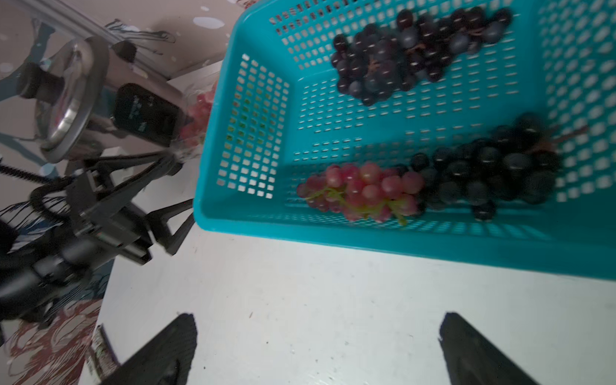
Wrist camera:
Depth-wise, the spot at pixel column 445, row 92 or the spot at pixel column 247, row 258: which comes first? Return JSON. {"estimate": "spot at pixel column 445, row 92"}
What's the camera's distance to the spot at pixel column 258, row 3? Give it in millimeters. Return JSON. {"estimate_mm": 301}
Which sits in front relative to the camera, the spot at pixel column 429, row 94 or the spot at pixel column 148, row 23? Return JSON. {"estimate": "spot at pixel column 429, row 94"}
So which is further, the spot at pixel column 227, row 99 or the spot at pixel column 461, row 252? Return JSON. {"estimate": "spot at pixel column 227, row 99"}
